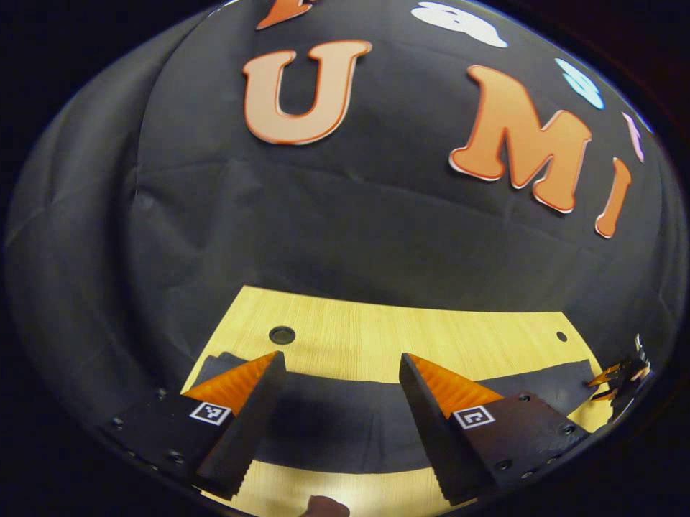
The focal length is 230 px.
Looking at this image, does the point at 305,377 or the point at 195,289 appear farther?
the point at 195,289

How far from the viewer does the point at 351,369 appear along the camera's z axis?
407mm

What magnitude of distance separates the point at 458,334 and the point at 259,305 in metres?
0.525

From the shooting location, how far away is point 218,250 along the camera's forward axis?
0.585 metres

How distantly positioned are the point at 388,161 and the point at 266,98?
313 millimetres

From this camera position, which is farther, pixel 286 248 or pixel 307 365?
pixel 286 248

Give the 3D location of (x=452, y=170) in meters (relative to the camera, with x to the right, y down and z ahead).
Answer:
(0.218, -0.204, 0.400)

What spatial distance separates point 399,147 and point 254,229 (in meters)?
0.394

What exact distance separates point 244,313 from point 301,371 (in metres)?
0.219

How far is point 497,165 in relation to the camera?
371mm

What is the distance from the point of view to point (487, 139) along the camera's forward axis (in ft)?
1.121

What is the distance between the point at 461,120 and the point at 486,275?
44.6 centimetres

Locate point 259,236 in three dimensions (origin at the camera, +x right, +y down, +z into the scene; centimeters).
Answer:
(-21.2, -6.3, 54.4)

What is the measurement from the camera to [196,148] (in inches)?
16.22

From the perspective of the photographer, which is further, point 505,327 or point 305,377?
point 505,327

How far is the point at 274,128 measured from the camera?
0.399 metres

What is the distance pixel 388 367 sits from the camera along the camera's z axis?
0.420 meters

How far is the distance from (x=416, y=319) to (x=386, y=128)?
1.721ft

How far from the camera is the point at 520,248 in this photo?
18.90 inches

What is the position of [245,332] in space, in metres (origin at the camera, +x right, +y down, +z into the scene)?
(-0.219, 0.184, 0.447)

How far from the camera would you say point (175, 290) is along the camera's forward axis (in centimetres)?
58.2
